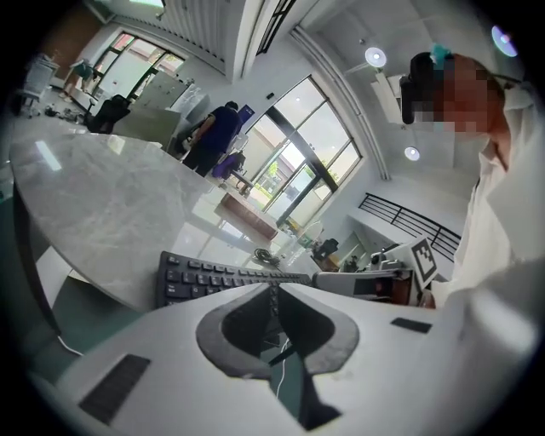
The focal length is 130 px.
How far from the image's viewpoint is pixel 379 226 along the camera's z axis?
3.43 meters

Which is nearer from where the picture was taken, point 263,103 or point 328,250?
point 263,103

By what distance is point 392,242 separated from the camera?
9.695 ft

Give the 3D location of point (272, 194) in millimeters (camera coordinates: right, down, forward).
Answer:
(-28, -710, 3742)

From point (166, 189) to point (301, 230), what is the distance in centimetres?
412.5

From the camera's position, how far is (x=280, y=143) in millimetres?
3250

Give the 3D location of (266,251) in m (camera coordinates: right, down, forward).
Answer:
(-0.020, 0.097, 0.371)

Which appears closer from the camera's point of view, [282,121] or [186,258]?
[186,258]

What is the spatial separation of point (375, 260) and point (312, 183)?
4.03 meters

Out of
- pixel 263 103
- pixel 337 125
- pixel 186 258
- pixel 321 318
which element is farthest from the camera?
pixel 337 125

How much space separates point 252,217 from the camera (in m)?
0.53

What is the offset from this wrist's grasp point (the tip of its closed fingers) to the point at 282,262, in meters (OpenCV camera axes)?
(0.022, 0.103, 0.329)

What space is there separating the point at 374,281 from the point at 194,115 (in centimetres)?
346.6

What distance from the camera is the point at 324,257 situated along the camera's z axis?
144.41 inches

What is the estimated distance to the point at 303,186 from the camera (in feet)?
12.79

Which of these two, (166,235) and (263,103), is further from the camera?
(263,103)

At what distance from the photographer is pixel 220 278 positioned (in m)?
0.17

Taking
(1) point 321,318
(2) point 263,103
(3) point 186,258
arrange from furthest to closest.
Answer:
(2) point 263,103, (3) point 186,258, (1) point 321,318

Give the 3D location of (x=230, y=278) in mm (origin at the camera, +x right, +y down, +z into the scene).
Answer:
(-68, 93, 185)

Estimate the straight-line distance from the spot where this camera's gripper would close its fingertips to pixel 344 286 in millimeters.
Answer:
84

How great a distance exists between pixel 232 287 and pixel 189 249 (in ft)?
0.34

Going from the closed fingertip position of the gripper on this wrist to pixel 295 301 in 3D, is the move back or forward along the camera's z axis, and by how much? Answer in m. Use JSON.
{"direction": "back", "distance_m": 0.032}

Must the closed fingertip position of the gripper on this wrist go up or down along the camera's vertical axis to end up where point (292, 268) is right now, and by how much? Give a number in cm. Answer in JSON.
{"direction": "down", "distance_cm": 13.4}

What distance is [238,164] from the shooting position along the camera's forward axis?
269.8cm

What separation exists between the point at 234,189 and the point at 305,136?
2.50 m

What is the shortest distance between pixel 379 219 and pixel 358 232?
1150mm

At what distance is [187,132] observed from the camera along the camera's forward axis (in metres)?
2.02
